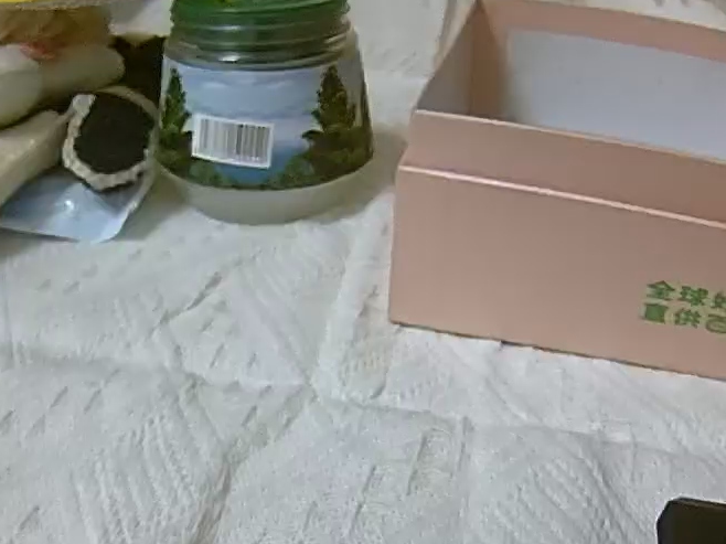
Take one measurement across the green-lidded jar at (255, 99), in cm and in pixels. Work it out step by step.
True span: about 7.4 cm
Edges: (160, 104), (366, 95)
Span in pixels = sqrt((366 - 160)^2 + (104 - 95)^2) = 206 px
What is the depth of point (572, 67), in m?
0.359
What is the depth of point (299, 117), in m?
0.271
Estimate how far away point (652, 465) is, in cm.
18.7
